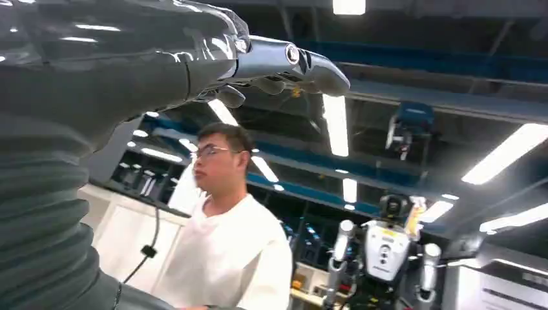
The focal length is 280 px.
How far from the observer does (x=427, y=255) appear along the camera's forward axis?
160.7 cm

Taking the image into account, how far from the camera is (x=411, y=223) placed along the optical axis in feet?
5.547

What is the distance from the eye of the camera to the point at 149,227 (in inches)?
21.13

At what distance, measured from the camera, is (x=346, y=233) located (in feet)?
5.826

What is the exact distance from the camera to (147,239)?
0.536m

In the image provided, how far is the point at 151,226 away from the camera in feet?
1.775

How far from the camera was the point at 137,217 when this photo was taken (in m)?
0.511

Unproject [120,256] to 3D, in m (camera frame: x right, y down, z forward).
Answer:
(-0.266, 0.174, 0.487)

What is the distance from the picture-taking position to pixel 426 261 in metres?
1.595

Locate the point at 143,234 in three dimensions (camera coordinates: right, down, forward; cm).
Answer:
(-24.3, 14.6, 52.5)

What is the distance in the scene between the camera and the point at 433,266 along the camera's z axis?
1.584 m
